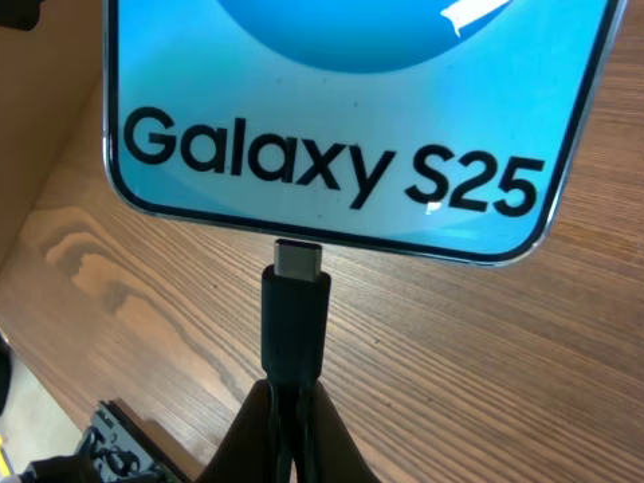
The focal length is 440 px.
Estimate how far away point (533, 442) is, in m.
0.306
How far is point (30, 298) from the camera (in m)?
0.672
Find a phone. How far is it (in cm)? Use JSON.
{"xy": [361, 122], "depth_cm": 6.1}
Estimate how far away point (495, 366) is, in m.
0.332
